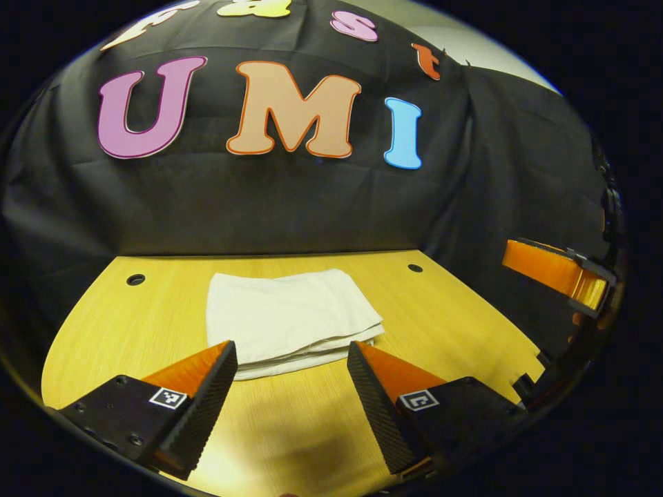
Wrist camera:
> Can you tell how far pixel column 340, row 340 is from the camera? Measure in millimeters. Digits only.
336
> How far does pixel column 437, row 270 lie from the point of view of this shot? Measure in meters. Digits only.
0.718
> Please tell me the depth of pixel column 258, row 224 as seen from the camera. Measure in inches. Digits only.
21.7
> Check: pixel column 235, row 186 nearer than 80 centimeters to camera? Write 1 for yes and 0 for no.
1
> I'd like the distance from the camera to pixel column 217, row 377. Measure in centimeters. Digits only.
8.7
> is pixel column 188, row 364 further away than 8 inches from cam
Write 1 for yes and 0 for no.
0
